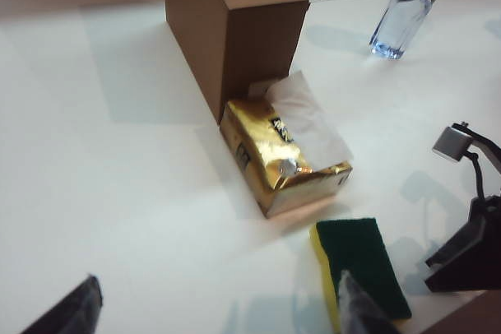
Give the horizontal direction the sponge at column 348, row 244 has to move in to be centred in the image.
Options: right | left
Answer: left
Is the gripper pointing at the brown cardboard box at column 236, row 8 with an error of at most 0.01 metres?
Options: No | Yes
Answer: No
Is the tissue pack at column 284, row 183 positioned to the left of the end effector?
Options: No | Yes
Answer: No
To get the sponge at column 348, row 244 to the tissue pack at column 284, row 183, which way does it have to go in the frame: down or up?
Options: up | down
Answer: up
